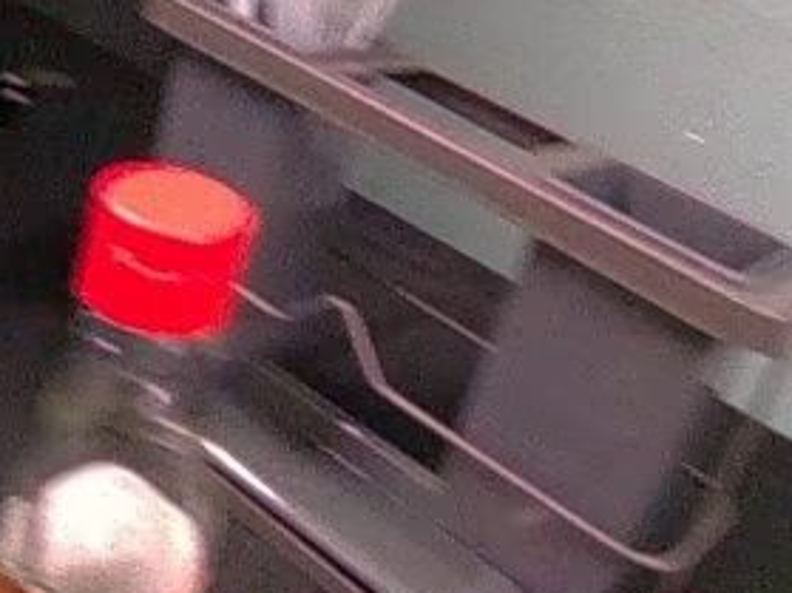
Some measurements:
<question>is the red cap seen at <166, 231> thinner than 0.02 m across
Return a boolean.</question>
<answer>False</answer>
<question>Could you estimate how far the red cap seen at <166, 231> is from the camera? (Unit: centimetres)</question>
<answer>The camera is 20.0 cm from the red cap seen at <166, 231>.</answer>
